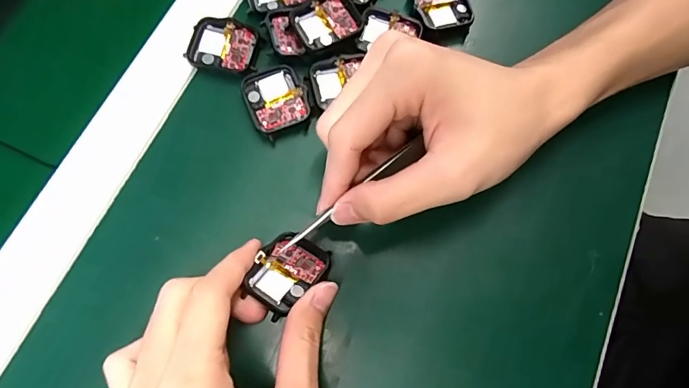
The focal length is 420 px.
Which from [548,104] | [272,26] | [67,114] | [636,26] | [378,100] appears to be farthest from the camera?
[67,114]

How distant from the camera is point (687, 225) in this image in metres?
0.440

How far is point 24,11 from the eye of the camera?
1.247 m

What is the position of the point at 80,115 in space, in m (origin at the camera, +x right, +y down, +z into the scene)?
(-0.934, -0.277, 1.472)

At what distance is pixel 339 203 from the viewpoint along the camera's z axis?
21.9 centimetres

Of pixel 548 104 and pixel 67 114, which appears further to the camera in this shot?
pixel 67 114

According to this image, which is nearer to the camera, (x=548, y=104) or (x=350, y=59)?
(x=548, y=104)

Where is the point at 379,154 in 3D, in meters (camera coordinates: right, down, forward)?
(0.020, -0.022, 0.238)

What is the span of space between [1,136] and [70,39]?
410mm

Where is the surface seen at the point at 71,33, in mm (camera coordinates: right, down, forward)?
(-861, -504, 1309)

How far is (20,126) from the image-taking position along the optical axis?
1.391m

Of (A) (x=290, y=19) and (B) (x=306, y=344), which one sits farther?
(A) (x=290, y=19)

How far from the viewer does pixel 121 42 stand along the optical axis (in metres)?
1.346

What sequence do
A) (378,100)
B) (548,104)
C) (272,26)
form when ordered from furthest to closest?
(272,26), (548,104), (378,100)

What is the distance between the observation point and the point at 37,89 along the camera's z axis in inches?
54.30

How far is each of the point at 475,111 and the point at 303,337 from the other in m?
0.137

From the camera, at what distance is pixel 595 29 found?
0.797ft

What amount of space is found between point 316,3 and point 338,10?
1.5 centimetres

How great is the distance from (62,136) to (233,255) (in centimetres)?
159.1

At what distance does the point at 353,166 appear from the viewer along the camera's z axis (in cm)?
20.7

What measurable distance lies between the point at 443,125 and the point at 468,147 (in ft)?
0.053

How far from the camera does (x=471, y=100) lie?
19.8 centimetres

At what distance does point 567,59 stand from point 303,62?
157 mm
